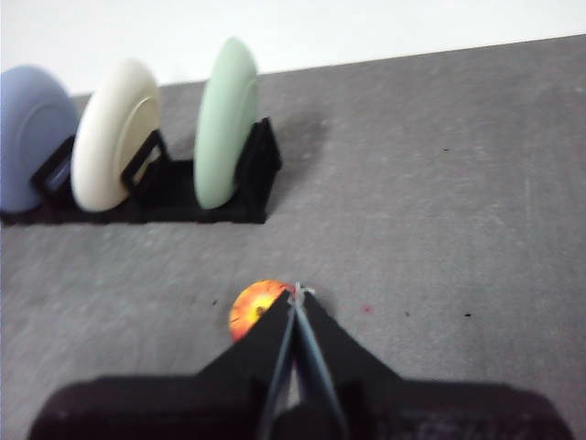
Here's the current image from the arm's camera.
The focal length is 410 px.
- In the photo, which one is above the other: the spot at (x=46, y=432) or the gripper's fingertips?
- the gripper's fingertips
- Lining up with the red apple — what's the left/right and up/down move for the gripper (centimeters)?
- 4.0 cm left, then 12.4 cm down
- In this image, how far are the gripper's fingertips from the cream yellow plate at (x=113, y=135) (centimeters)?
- 38.7 cm
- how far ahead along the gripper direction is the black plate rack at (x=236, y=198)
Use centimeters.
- 36.1 cm
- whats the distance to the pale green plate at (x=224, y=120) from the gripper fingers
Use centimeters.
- 29.8 cm
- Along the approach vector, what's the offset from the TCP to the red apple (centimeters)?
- 18.1 cm
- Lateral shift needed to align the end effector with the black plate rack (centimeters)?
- 7.7 cm left
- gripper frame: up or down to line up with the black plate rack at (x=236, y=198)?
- down
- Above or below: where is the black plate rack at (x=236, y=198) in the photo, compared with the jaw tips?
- above
